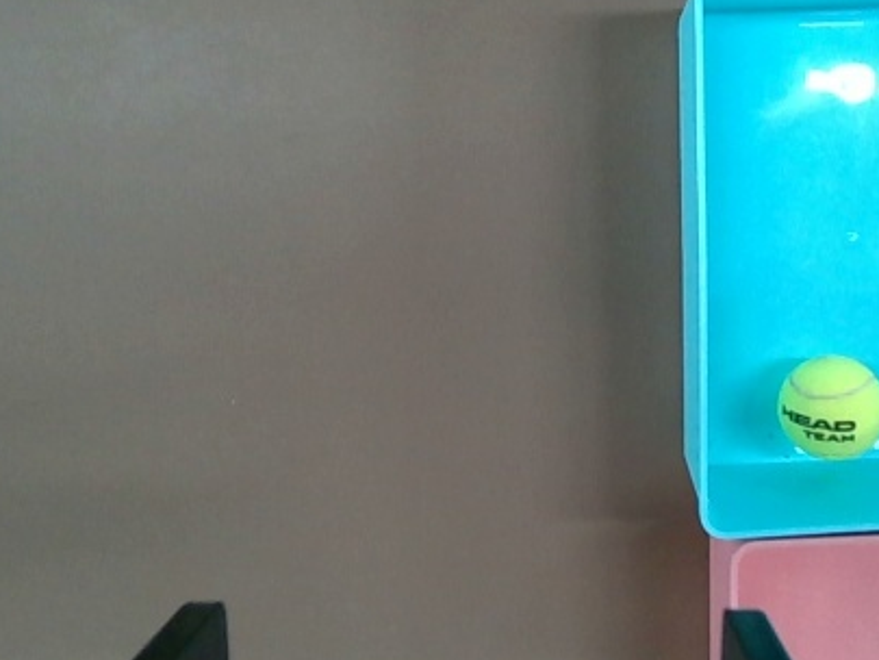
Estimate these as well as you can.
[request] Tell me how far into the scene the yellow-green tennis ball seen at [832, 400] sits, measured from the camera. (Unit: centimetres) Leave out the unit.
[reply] 51.2
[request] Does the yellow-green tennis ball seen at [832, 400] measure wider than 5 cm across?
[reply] Yep.
